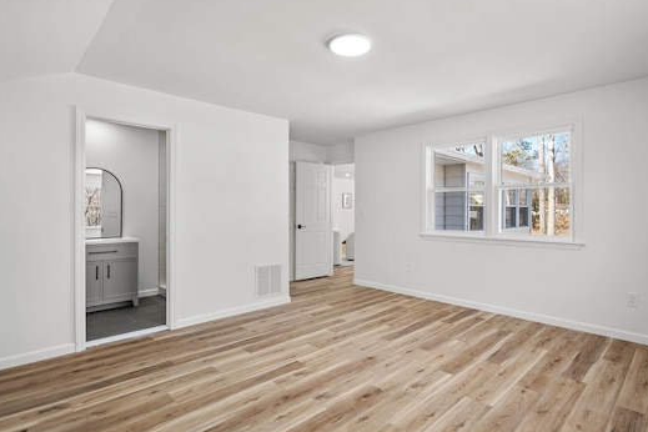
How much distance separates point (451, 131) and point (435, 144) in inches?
11.3

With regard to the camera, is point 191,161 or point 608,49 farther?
point 191,161

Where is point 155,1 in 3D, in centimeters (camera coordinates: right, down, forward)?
(-99, -127, 211)

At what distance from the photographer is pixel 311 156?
6.69 metres

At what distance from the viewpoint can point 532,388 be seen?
252cm

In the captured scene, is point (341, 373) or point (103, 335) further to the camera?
point (103, 335)

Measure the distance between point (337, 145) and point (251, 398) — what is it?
16.6 ft

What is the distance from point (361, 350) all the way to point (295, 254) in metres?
3.31

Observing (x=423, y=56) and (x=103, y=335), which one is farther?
(x=103, y=335)

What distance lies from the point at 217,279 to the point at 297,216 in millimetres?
2382

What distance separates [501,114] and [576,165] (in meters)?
1.05

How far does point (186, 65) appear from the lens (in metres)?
3.06

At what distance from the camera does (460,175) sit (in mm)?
4923

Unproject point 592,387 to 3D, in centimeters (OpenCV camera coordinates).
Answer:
(194, 124, 252)

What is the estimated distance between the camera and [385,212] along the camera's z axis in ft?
18.5

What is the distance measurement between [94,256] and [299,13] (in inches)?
160

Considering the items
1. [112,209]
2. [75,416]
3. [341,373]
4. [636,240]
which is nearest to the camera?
[75,416]

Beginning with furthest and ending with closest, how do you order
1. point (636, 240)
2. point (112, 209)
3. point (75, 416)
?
point (112, 209) → point (636, 240) → point (75, 416)

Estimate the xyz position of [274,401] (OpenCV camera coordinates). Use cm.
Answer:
(-33, 124, 241)

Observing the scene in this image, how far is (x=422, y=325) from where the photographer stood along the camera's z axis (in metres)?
3.91

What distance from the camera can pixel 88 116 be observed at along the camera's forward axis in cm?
338

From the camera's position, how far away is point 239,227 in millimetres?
4457

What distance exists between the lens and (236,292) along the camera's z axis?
4438 mm
